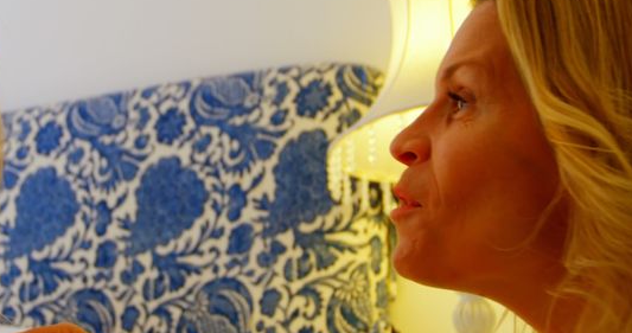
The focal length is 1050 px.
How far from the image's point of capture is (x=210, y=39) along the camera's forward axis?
230 cm

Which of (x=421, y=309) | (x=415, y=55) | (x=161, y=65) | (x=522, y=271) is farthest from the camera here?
(x=161, y=65)

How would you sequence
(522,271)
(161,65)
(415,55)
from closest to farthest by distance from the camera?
(522,271) → (415,55) → (161,65)

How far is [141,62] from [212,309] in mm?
663

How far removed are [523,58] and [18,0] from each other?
6.70ft

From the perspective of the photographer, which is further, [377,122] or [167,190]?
[167,190]

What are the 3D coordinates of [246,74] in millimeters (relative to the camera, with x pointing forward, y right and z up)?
(2137, -143, 189)

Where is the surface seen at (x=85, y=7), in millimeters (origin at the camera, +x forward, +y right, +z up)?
(2504, -556, 385)

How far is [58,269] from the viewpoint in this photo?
86.6 inches

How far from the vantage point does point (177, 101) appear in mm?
2184

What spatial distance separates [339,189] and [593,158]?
115 centimetres

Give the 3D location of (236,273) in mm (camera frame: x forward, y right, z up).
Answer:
(2021, -153, -205)

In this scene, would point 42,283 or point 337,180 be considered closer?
point 337,180

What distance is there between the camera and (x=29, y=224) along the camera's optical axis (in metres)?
2.25

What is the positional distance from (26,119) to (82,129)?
180 millimetres

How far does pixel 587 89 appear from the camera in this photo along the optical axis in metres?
0.77

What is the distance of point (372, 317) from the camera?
192 cm

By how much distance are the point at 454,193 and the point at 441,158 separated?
33 millimetres

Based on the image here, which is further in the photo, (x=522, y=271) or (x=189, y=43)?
(x=189, y=43)

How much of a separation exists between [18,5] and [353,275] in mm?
1217

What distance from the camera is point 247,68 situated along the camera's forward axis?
2.23 m

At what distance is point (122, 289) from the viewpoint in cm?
213

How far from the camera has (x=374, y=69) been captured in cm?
206
